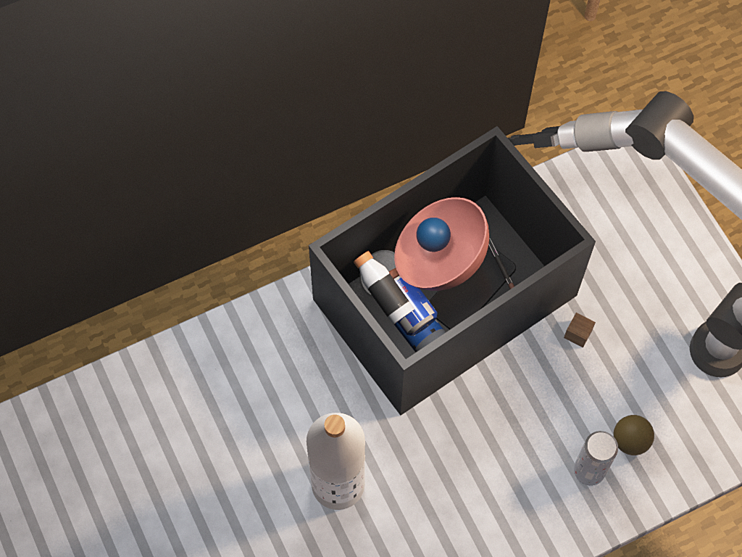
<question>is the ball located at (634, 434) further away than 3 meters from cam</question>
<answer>No</answer>
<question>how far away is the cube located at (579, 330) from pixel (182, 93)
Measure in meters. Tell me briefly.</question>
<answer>About 0.81 meters, straight-line.</answer>
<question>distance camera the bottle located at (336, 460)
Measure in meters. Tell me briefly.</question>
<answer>Somewhere near 2.11 meters.</answer>
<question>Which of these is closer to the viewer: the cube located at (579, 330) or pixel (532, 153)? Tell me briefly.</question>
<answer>Going with the cube located at (579, 330).</answer>
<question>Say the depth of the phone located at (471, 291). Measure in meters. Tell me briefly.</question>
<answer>Maybe 2.41 meters.</answer>
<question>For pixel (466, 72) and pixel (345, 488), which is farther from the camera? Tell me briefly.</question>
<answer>Looks like pixel (466, 72).</answer>
